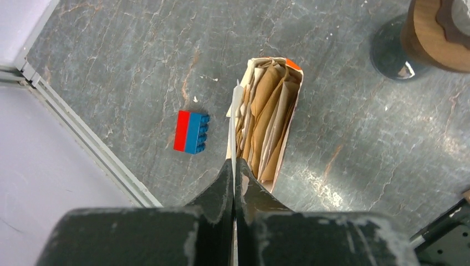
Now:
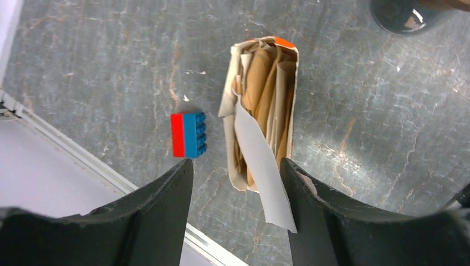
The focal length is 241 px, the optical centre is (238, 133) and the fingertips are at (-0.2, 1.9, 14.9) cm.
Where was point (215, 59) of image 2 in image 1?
[229, 69]
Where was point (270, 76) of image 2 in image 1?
[276, 91]
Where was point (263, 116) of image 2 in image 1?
[263, 124]
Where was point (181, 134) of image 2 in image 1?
[185, 130]
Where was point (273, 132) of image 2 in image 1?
[270, 139]
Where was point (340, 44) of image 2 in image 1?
[339, 77]
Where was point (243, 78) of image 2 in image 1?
[252, 87]
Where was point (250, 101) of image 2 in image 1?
[255, 108]
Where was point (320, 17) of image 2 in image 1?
[326, 52]
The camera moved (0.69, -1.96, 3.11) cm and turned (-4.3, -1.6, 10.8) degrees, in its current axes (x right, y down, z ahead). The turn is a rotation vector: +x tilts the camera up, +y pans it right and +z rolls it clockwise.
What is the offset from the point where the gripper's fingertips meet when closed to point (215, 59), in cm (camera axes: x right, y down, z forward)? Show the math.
Same point in image 1: (229, 69)
Lens distortion: small
Corrected for the turn = (229, 69) rotated by (4.3, 1.6, -10.8) degrees = (222, 52)
Shift in x = 222 − 215 = 7 px, too small to triangulate
Depth ≈ 34.3 cm
Right of the camera ≈ -3.4 cm
Down from the camera ≈ -10.7 cm
From the fingertips = (right, down, depth) − fingertips = (-3.4, -10.7, 34.3) − (-0.2, 1.9, 14.9) = (-3.2, -12.6, 19.4) cm
Between the fingers? no
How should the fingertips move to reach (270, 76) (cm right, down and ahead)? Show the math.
Same point in image 1: (276, 91)
Lens distortion: small, but the parallax is too slight for a reliable depth
Depth ≈ 21.8 cm
Right of the camera = (x − centre x) × depth ÷ focal length = (270 − 238) × 21.8 ÷ 241 = 2.9 cm
Down from the camera = (y − centre y) × depth ÷ focal length = (76 − 133) × 21.8 ÷ 241 = -5.2 cm
From the fingertips = (right, down, depth) − fingertips = (2.9, -5.2, 21.8) − (-0.2, 1.9, 14.9) = (3.1, -7.1, 6.9) cm
Between the fingers? no
